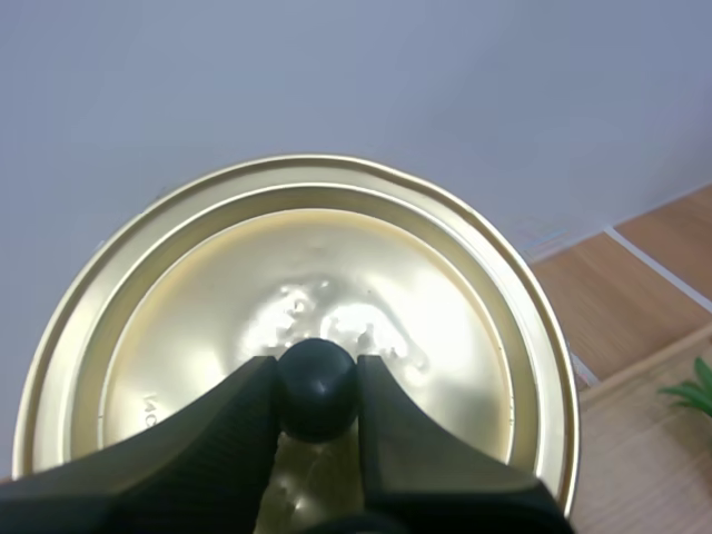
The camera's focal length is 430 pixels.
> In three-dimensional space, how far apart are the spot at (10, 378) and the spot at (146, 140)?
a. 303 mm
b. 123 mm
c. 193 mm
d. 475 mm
c.
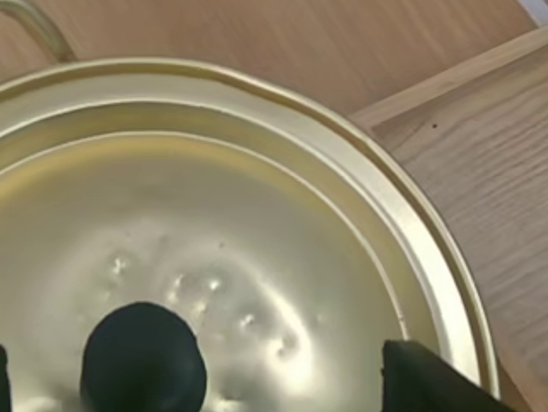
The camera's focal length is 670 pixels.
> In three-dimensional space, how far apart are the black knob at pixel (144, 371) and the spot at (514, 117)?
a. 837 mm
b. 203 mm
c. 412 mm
b.
